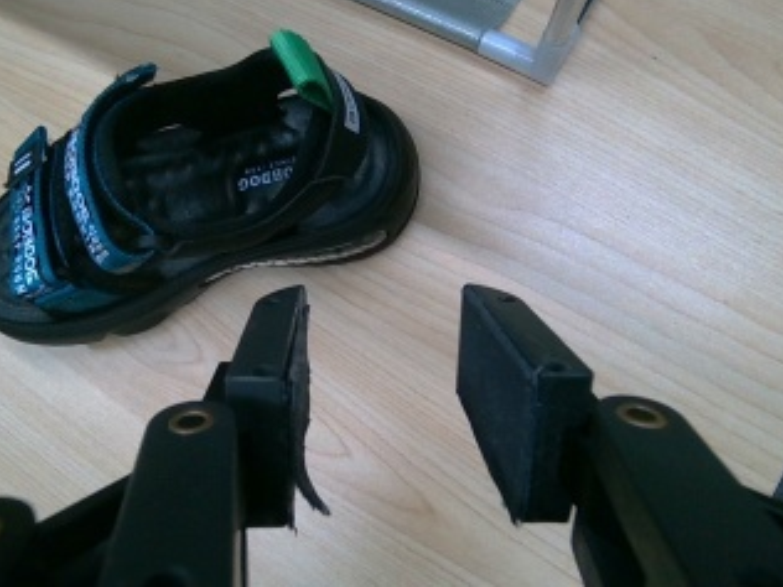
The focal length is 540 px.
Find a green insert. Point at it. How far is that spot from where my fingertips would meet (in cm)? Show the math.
Where the fingertips would meet: at (383, 331), depth ≈ 11.2 cm
Green insert: at (301, 60), depth ≈ 14.4 cm
Forward = object depth - fingertip depth = 14.4 - 11.2 = 3.2 cm
Right of the fingertips ≈ -1.9 cm
Down from the fingertips ≈ -7.0 cm
Total distance = √(forward² + right² + down²) = √(3.2² + (-1.9)² + (-7.0)²) = 7.9 cm
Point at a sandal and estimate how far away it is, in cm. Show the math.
Position in the image: (234, 169)
Edges: (140, 68), (210, 280)
Apparent span = √((210 - 140)² + (280 - 68)²) = 223 px
Physical span ≈ 8.2 cm
Distance = focal length · physical span / apparent span = 540 · 8.2 / 223 = 19.9 cm
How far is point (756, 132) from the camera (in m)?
0.22
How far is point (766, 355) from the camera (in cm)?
20.5
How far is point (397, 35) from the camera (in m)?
0.25
